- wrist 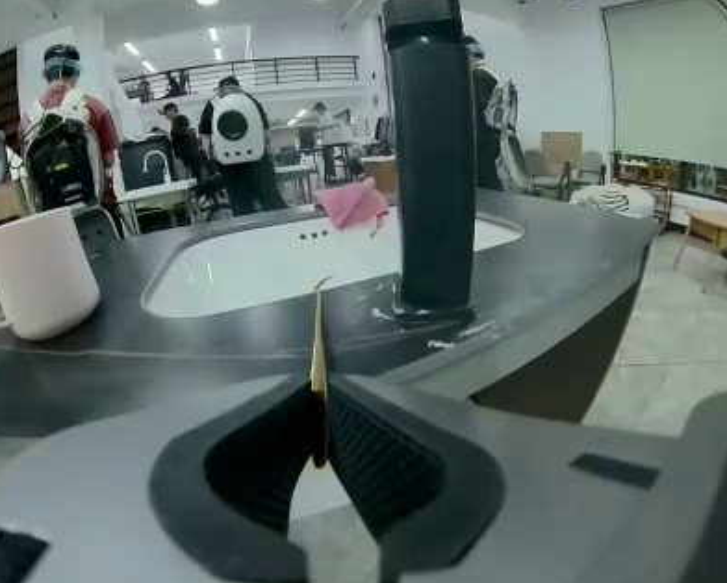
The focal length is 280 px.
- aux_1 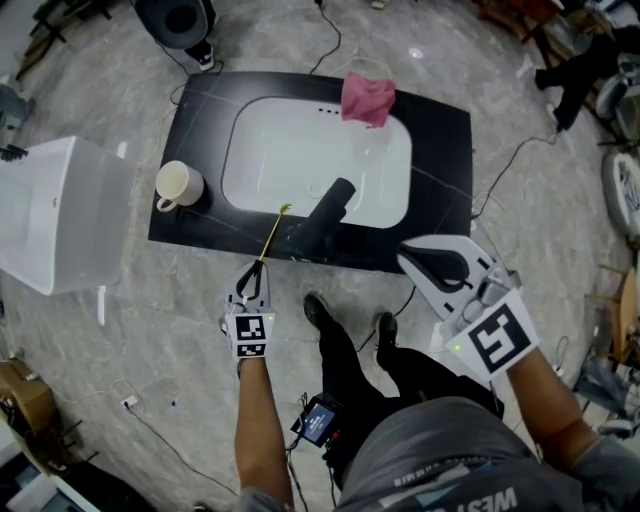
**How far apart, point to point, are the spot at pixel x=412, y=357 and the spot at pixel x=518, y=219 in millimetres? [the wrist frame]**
The distance from the spot at pixel x=412, y=357 to the spot at pixel x=518, y=219 is 308 millimetres.

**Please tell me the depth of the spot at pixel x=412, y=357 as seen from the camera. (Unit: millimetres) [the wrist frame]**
The depth at the spot at pixel x=412, y=357 is 140 millimetres.

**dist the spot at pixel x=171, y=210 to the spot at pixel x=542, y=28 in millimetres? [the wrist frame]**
The 3D distance between the spot at pixel x=171, y=210 and the spot at pixel x=542, y=28 comes to 5016 millimetres.

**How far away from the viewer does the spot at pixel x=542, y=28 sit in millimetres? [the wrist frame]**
In camera coordinates, the spot at pixel x=542, y=28 has a depth of 2489 millimetres.

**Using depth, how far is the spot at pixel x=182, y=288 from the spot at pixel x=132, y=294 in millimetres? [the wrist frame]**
From the spot at pixel x=182, y=288 to the spot at pixel x=132, y=294 it is 53 millimetres.

